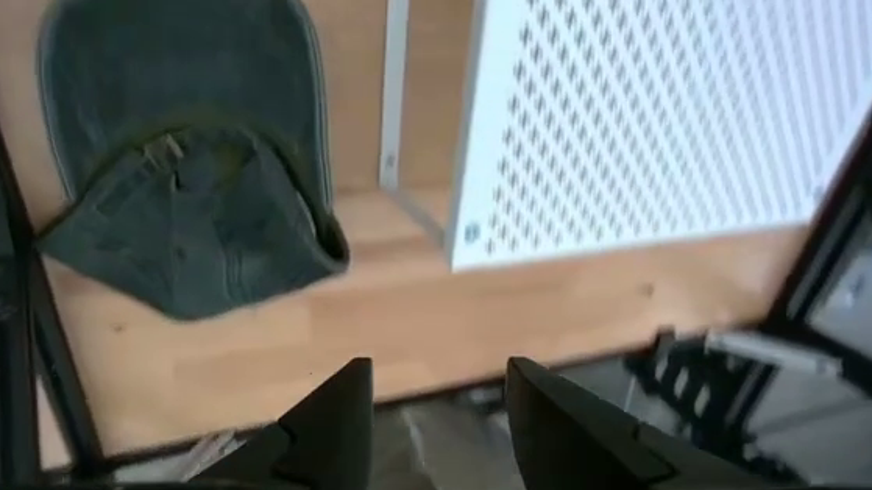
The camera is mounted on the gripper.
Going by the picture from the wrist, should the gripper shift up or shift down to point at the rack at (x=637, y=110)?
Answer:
Up
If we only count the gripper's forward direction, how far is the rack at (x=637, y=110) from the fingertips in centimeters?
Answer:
About 20.4 centimetres
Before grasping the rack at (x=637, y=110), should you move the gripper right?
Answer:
Yes
